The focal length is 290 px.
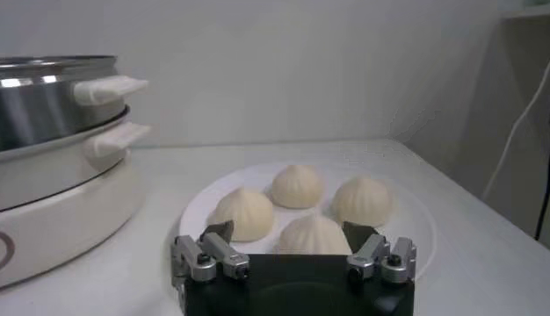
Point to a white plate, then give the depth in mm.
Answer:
(206, 198), 435 mm

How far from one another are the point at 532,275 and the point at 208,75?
625 mm

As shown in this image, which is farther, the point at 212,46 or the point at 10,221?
the point at 212,46

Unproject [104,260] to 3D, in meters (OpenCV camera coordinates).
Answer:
(-0.204, 0.123, 0.343)

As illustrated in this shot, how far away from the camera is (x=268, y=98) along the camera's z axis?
0.665 meters

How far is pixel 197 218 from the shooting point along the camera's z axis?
398 millimetres

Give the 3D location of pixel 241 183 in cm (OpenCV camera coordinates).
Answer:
(-5.6, 4.2, 48.0)

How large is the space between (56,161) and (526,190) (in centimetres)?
108.8

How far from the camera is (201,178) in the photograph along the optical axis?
1.788 ft

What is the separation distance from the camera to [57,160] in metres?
0.287

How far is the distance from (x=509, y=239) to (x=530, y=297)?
0.106 metres

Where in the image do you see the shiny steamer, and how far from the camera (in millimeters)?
(44, 102), 266 millimeters

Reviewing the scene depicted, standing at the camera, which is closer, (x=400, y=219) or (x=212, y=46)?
(x=400, y=219)

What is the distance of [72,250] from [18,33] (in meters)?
0.533

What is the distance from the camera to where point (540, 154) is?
77.5 cm

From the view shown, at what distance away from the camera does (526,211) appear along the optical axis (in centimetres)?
84.9

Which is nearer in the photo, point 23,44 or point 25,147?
point 25,147

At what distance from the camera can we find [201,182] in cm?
53.0

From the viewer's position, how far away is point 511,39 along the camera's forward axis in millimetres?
661
